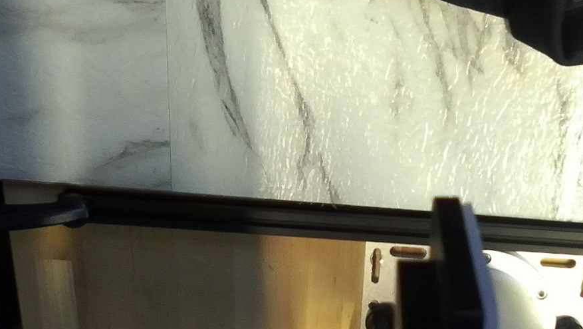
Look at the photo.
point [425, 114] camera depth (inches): 20.6
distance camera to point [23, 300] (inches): 24.4
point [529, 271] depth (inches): 21.6
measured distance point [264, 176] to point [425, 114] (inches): 5.1
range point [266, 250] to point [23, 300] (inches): 8.3
